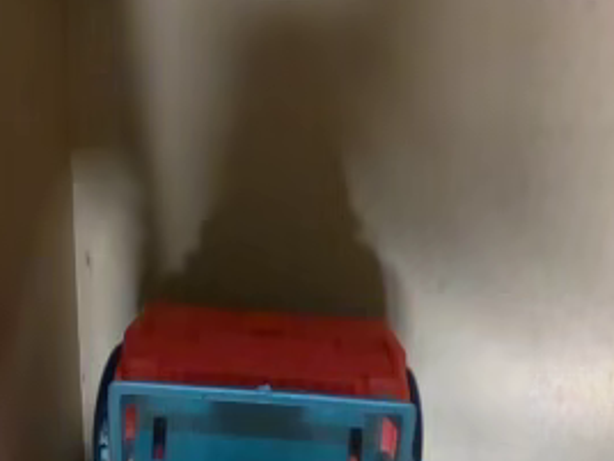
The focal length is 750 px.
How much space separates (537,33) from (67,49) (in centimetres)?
11.0

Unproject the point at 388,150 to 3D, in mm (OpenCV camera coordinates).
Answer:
(19, -19, 178)

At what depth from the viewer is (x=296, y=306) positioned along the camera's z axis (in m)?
0.18

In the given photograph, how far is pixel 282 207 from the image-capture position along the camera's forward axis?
7.00 inches

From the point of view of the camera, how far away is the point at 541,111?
17.9cm

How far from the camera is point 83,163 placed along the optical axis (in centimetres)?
17.7

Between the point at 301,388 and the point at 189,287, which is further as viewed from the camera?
the point at 189,287

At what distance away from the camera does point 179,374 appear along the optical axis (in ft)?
0.28

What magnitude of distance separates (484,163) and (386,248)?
30 millimetres

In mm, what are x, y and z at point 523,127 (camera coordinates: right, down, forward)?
(50, -24, 179)

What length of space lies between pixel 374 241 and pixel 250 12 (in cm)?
6.1

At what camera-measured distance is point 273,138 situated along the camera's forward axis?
6.99 inches

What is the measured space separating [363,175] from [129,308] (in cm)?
6.4

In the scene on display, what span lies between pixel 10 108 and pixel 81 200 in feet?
0.15

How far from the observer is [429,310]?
179 mm

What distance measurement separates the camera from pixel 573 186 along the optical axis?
180mm

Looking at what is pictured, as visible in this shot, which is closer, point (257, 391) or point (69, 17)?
point (257, 391)

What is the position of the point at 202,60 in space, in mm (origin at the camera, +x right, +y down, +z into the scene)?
(-25, -40, 177)

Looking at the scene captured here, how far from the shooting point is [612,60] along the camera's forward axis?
0.590ft

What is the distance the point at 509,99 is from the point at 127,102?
0.295 feet
